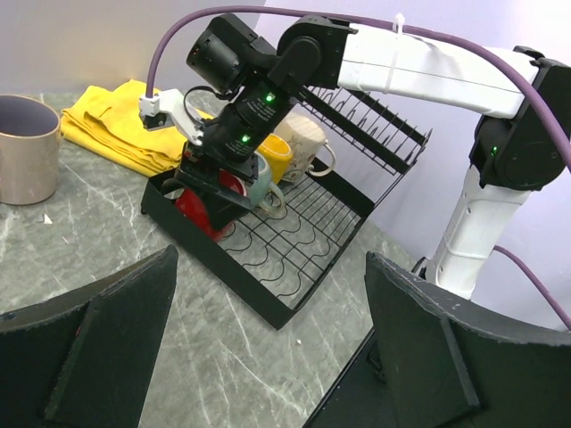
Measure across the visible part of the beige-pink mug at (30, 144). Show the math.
Actual size ≈ 13.6 cm
Edges: (30, 99), (30, 204)
Size in the image = 204 - 99 = 105 px
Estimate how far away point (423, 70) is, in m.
0.34
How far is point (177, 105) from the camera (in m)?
0.40
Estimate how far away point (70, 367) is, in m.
0.08
